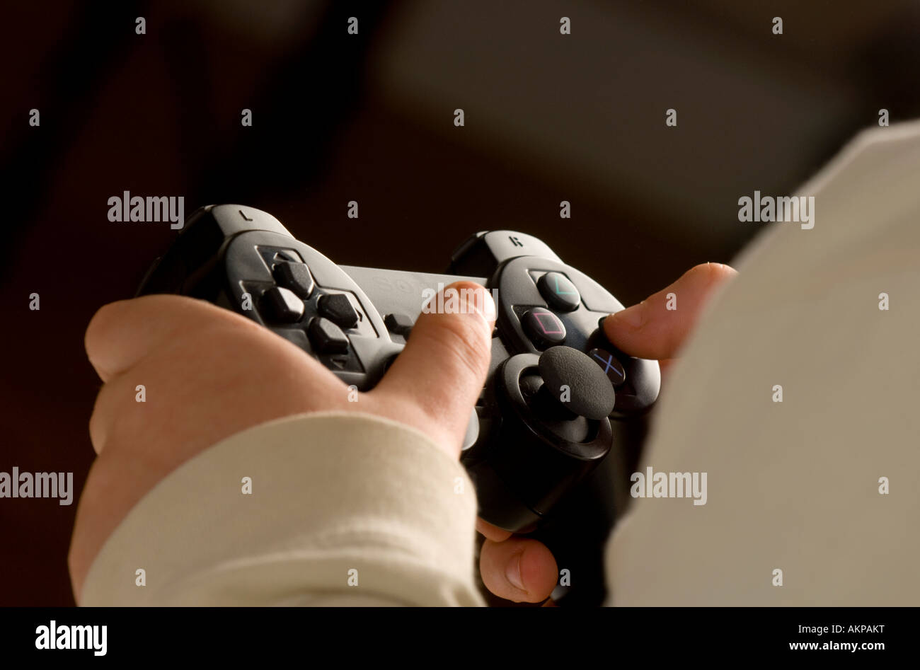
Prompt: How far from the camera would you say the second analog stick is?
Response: Close to 33.5 centimeters.

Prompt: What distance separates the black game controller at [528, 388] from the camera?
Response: About 33.7 centimeters from the camera.

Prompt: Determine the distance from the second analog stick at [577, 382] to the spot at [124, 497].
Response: They're about 12.7 centimeters apart.

